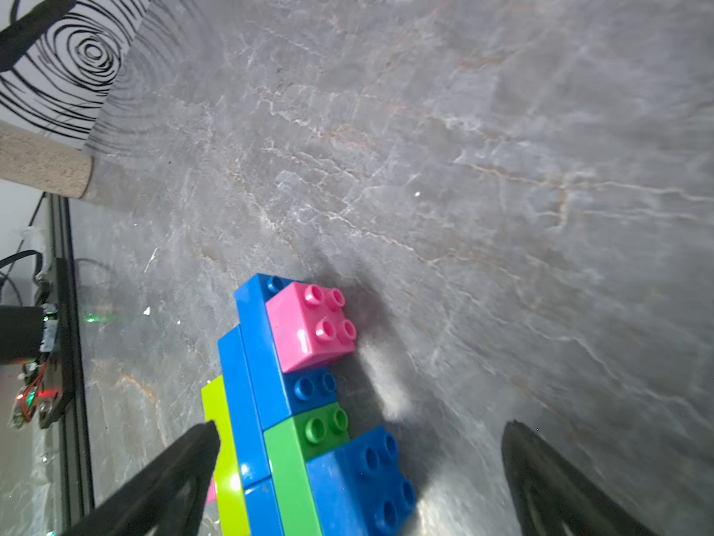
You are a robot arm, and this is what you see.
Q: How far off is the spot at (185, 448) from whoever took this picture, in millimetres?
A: Around 80mm
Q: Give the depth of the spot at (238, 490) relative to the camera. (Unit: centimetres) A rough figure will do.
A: Around 13cm
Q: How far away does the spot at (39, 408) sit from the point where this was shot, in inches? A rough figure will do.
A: Around 13in
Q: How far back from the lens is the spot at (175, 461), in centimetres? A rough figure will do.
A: Around 8cm
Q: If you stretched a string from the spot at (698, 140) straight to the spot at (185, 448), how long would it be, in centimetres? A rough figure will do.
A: Around 17cm
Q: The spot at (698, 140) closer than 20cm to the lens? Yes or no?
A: Yes
